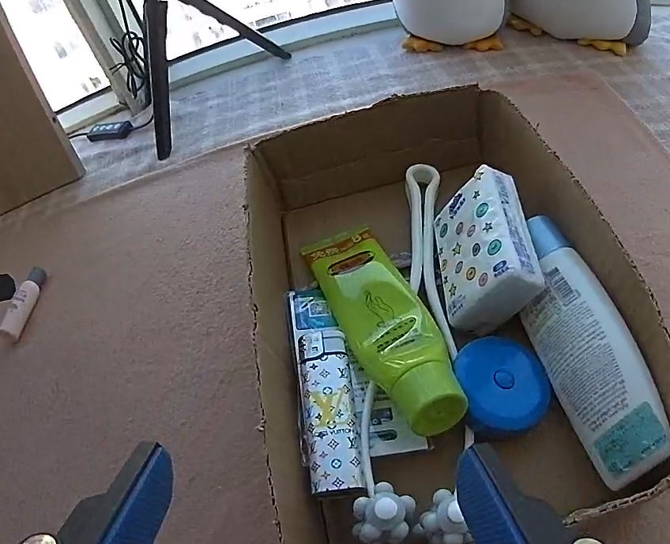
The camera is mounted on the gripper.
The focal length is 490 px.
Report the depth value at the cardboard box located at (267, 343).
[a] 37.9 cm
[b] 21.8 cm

b

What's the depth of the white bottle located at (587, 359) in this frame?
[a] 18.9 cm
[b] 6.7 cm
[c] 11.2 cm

a

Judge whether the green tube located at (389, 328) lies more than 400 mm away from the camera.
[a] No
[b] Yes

a

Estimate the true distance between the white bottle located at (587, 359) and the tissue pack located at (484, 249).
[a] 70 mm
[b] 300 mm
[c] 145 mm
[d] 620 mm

a

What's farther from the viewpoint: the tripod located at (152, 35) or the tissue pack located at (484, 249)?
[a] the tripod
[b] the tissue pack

a

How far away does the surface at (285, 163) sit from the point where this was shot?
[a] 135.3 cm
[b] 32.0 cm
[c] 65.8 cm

b

